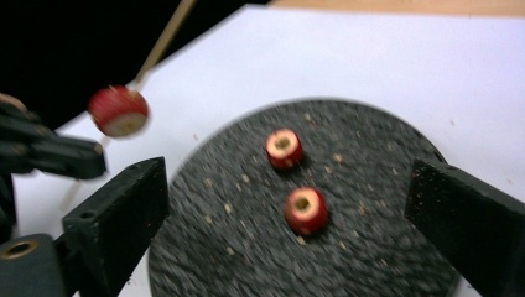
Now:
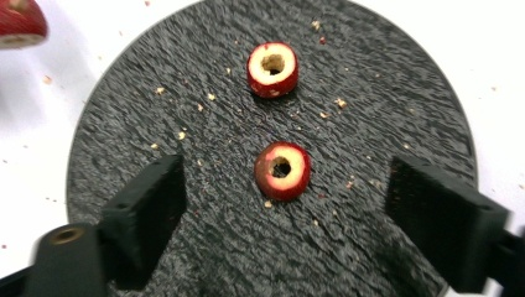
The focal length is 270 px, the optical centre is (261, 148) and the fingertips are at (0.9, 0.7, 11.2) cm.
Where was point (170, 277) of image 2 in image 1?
out of view
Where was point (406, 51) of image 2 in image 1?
[372, 115]
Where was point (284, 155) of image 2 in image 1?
[302, 194]
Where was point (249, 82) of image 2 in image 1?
[269, 160]
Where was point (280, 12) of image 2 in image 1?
[281, 116]
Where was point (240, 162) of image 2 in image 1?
[274, 217]
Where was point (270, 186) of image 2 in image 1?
[297, 218]
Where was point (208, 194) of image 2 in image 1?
[253, 245]
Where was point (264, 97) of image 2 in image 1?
[283, 170]
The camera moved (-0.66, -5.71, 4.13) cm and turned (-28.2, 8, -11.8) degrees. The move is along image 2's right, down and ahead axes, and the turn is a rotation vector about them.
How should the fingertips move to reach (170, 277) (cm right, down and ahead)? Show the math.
Match in image 1: out of view, so can't triangulate
Depth ≈ 13.1 cm
Right of the camera ≈ -4.5 cm
Down from the camera ≈ 6.4 cm
From the fingertips = (right, down, depth) − fingertips = (-4.5, 6.4, 13.1) − (0.9, 0.7, 11.2) = (-5.4, 5.7, 1.9) cm
If I closed now, would that point be between the fingertips? no
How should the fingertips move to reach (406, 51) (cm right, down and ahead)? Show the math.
Match in image 1: (372, 115)
Lens distortion: small
Without the rotation = (372, 115) rotated by (28.2, -8, 11.8) degrees = (365, -9)
Disparity in y = -9 − 51 = -60 px
Pixels from centre = -9 − 148 = -157 px
Depth = (focal length × move down − pixels from centre × move ahead) / disparity = (270 × (-5.71) − (-157) × 4.13) / (-60) = (-1541.7 − (-648.41)) / (-60) = -893.29 / (-60) = 14.9 cm
Right of the camera = (x − centre x) × depth / focal length = (406 − 261) × 14.9 / 270 = 8.0 cm
Down from the camera = (y − centre y) × depth / focal length = (51 − 148) × 14.9 / 270 = -5.4 cm
From the fingertips = (right, down, depth) − fingertips = (8.0, -5.4, 14.9) − (0.9, 0.7, 11.2) = (7.1, -6.1, 3.7) cm
If I closed now, would that point be between the fingertips? no
